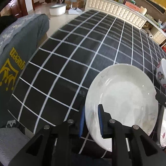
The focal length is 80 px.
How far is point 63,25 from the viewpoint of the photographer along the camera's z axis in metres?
0.22

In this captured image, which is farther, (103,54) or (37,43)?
(37,43)

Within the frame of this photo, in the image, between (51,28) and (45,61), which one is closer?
(45,61)

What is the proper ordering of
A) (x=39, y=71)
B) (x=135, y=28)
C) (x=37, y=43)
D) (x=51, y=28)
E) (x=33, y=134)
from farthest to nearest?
(x=51, y=28) > (x=37, y=43) > (x=135, y=28) > (x=39, y=71) > (x=33, y=134)

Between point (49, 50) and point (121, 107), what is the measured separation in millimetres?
212

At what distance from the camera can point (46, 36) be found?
0.47 meters

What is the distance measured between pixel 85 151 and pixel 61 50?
0.23 m

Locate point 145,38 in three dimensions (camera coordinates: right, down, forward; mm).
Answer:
(324, -246, 263)

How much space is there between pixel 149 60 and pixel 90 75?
24.5cm

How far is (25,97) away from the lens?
137mm

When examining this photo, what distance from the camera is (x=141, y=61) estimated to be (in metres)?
0.20

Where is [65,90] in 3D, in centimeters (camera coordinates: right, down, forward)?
(-3.4, 1.3, 15.0)

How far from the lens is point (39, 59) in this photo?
0.551 ft

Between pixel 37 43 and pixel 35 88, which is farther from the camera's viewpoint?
pixel 37 43

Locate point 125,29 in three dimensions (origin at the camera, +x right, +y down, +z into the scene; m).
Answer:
(0.185, -0.250, 0.254)

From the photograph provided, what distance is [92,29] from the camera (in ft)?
0.72

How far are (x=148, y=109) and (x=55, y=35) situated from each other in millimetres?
318

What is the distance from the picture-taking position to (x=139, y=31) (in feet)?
0.91

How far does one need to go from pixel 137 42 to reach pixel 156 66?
12.6cm

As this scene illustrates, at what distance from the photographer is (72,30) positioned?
211 millimetres

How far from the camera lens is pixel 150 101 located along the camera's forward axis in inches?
4.78

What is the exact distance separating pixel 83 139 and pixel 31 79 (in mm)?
167

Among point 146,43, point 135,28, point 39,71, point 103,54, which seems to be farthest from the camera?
point 135,28
